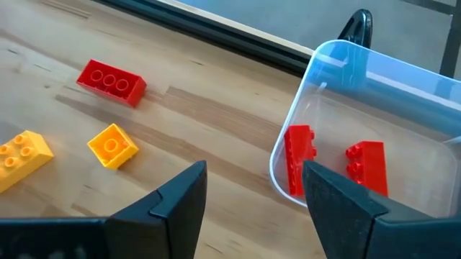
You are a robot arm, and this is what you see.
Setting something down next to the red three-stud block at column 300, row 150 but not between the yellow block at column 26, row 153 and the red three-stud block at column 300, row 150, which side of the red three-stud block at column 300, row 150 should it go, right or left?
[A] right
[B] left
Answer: [A]
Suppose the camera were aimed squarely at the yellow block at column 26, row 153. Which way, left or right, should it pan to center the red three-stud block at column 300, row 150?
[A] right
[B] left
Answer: [A]
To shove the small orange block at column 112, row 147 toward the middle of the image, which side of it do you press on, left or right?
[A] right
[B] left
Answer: [B]
